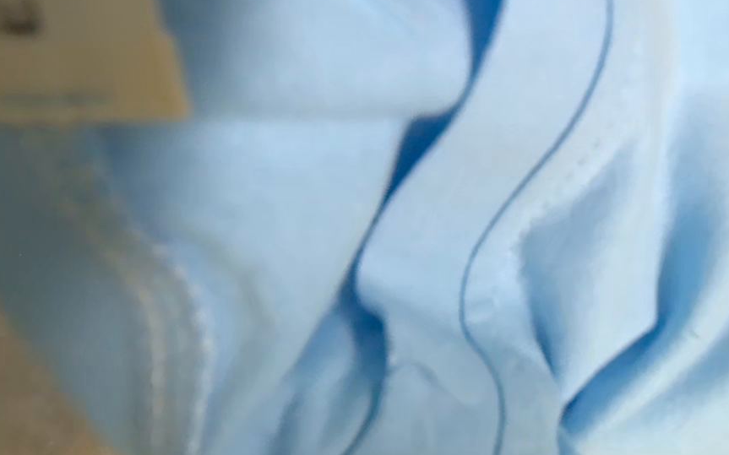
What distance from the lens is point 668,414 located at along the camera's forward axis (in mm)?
114

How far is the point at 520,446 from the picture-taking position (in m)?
0.07

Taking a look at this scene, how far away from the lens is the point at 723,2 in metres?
0.08

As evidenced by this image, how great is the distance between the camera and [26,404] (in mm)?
157

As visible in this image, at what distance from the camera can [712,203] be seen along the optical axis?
9.7 cm

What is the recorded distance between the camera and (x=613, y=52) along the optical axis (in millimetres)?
80

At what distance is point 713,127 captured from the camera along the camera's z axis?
0.300ft

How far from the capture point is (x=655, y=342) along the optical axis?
0.11m

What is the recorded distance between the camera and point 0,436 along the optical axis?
0.16 m
